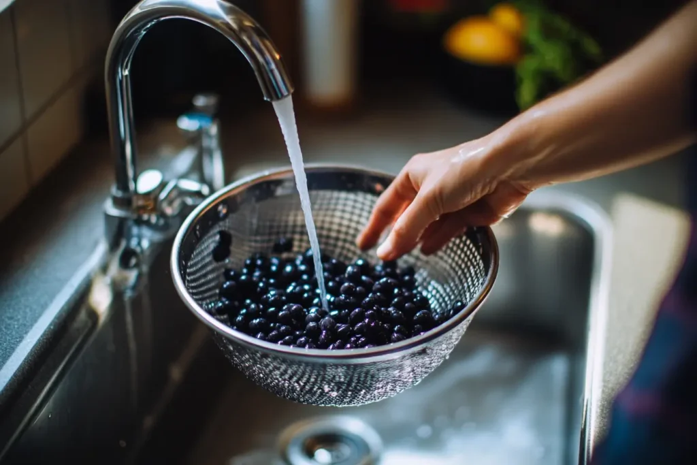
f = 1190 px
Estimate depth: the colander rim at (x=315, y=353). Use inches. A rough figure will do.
31 inches.
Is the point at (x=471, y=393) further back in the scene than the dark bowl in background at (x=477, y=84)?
No.
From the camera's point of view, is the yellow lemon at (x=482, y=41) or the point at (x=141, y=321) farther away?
The yellow lemon at (x=482, y=41).
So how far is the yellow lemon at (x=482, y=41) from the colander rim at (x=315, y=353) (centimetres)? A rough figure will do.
59 centimetres.
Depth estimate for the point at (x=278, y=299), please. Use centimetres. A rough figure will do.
90 centimetres.
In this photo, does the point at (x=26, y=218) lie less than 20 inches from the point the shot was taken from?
No.
